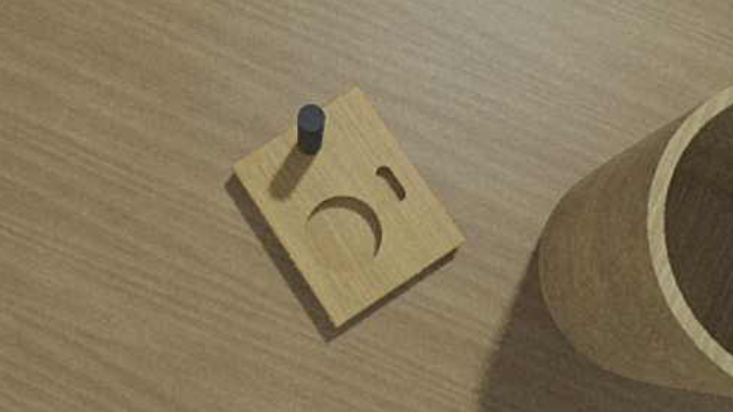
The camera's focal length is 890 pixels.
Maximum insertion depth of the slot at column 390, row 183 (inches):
0.3
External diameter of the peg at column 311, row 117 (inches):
0.4
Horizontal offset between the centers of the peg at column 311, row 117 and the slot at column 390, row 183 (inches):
1.6
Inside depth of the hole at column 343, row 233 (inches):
0.4
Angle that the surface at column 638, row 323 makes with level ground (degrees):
90
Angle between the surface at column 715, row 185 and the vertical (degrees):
2
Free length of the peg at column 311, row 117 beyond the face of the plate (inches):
1.8
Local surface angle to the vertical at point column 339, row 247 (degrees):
90
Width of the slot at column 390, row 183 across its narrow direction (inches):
0.3
